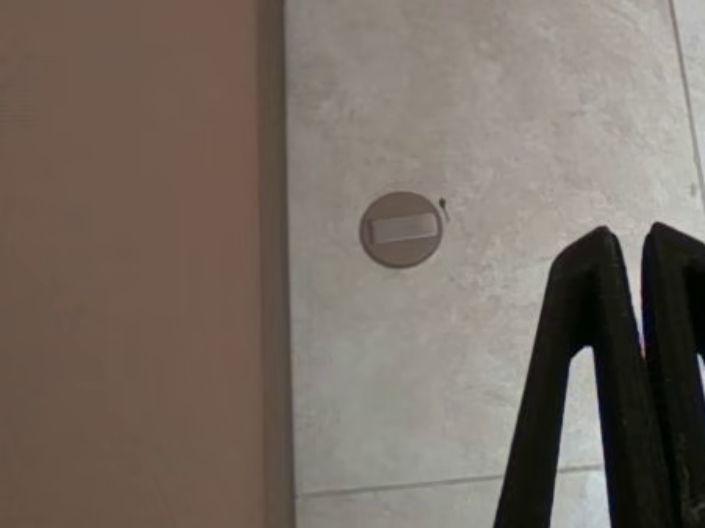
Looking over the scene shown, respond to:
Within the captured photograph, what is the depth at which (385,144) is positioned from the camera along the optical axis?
768mm

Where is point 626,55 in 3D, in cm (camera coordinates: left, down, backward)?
(-21.4, -16.4, -77.8)

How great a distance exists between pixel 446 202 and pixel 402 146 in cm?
5.8

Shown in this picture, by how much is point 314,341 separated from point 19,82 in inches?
12.98

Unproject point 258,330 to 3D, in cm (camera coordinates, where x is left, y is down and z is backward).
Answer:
(5.5, 4.1, -64.4)

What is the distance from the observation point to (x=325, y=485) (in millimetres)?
666

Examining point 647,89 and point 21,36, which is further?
point 647,89

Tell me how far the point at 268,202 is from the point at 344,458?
7.00 inches

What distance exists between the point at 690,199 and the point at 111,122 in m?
0.427

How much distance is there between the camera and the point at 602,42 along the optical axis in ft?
2.578

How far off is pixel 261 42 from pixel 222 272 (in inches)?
8.35

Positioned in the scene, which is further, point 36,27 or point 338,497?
point 338,497

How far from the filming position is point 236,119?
2.128ft

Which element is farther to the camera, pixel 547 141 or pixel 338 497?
pixel 547 141

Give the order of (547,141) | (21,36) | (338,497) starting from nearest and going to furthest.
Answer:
1. (21,36)
2. (338,497)
3. (547,141)

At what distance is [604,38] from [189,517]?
498 millimetres

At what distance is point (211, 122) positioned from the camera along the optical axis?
600 millimetres

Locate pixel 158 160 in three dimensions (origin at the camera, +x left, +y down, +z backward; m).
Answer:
(0.091, -0.050, -0.519)

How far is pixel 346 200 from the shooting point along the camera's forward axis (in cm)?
75.2

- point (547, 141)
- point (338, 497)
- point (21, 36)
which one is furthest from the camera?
point (547, 141)

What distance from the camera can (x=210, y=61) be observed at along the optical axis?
61.4 centimetres

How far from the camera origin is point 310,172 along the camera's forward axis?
765 millimetres

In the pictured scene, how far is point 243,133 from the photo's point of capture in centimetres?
66.0
